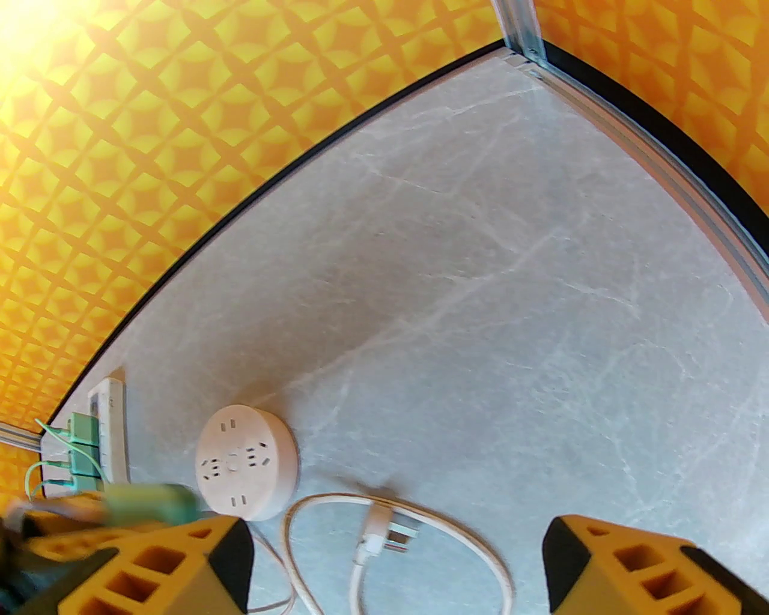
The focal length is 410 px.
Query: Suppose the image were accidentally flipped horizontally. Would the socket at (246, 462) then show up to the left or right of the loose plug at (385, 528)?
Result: right
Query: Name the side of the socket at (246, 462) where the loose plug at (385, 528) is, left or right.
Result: right
